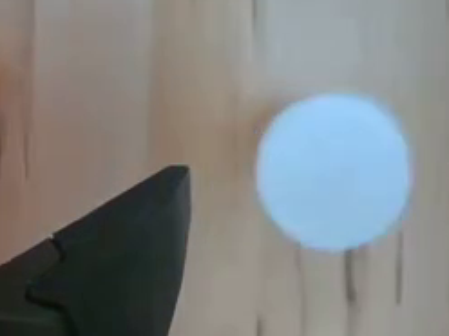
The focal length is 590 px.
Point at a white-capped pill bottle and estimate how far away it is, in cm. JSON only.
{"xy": [330, 172], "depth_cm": 16.6}
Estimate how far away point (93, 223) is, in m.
0.08
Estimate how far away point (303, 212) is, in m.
0.17
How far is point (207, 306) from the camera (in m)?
0.23
